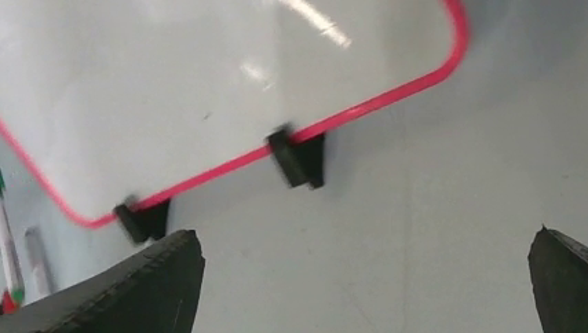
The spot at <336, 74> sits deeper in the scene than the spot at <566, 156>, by 5.8 centimeters.
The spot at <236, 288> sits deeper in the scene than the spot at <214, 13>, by 5.2 centimeters.
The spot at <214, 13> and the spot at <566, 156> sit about 18.3 centimeters from each other.
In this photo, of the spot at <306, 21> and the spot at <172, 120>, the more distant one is the spot at <172, 120>.
